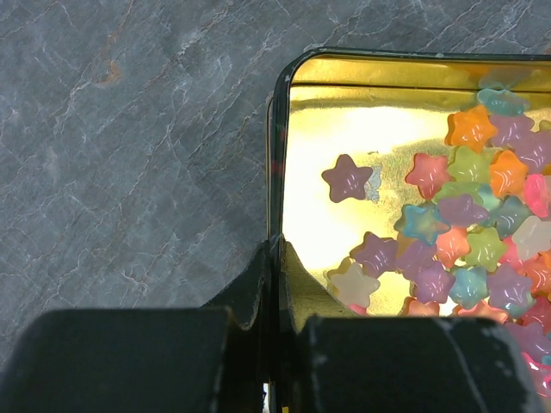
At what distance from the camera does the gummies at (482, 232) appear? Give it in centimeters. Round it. 16 centimetres.
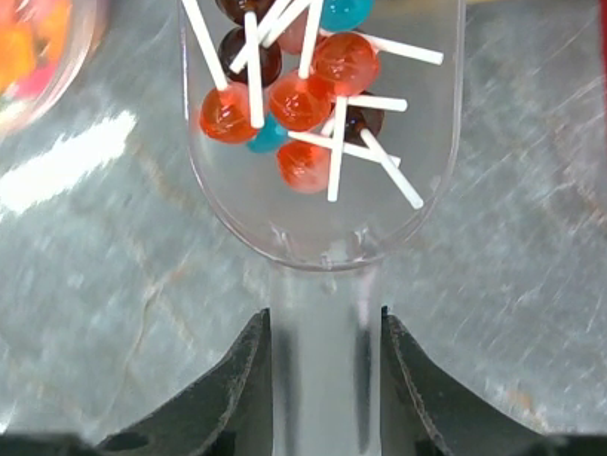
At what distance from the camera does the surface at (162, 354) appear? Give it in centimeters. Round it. 28 centimetres.
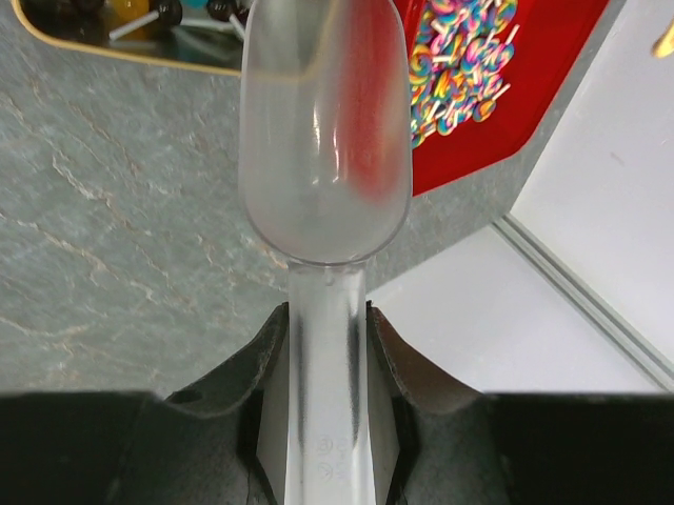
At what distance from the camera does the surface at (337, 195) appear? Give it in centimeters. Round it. 12 centimetres.
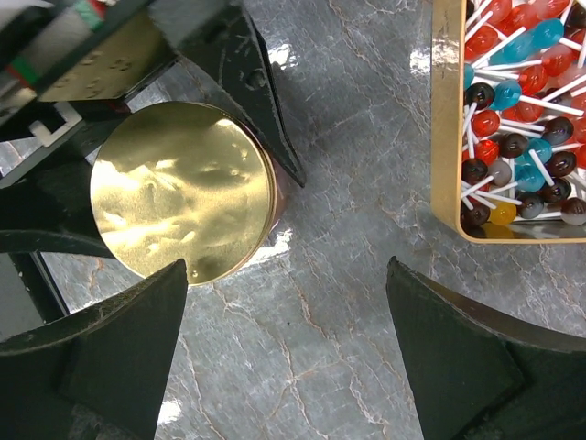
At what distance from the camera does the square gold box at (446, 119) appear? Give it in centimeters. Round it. 18 centimetres.
